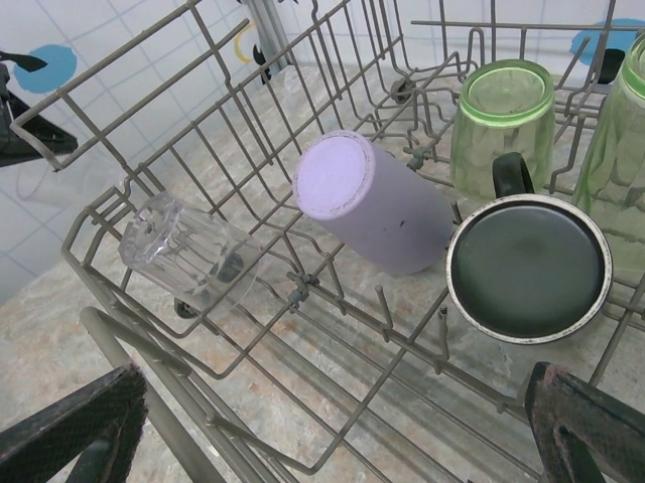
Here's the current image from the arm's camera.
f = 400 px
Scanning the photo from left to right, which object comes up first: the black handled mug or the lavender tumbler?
the lavender tumbler
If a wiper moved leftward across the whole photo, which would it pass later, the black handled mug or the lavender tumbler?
the lavender tumbler
